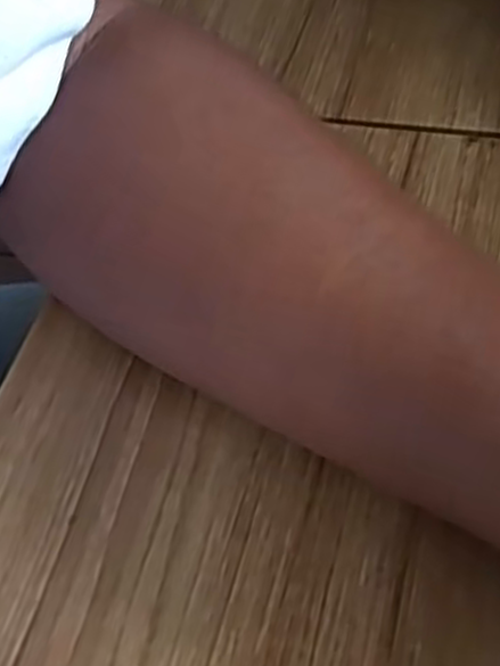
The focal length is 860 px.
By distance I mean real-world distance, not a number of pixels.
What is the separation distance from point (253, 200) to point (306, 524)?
0.303 feet

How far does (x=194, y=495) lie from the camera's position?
0.27 meters

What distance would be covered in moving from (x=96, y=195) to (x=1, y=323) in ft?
0.86

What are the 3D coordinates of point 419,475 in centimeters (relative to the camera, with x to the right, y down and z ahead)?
(4.2, 3.4, 21.6)

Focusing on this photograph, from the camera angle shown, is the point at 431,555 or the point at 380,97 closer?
the point at 431,555

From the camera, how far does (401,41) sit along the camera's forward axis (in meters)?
0.35

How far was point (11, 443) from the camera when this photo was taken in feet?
0.94

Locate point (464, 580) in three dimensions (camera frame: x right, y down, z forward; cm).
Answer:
(5.7, 6.3, 23.9)

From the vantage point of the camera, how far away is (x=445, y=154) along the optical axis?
0.32m

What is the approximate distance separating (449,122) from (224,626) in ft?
0.62

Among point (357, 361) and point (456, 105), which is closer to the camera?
point (357, 361)

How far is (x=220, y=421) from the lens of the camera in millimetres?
273

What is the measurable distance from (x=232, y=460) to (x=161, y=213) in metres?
0.08

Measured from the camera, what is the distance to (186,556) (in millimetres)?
258

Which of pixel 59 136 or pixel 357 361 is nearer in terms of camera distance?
pixel 357 361

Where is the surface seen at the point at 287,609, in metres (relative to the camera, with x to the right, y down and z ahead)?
(0.011, 0.070, 0.245)

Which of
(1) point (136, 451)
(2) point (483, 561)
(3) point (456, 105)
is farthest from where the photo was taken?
(3) point (456, 105)

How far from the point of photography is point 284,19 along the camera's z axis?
37.0 centimetres

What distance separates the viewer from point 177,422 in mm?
276

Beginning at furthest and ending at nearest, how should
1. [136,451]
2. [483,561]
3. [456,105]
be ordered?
1. [456,105]
2. [136,451]
3. [483,561]

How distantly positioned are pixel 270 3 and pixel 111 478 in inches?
8.71

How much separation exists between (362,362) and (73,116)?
0.11m

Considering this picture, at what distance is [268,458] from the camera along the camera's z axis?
0.27 m
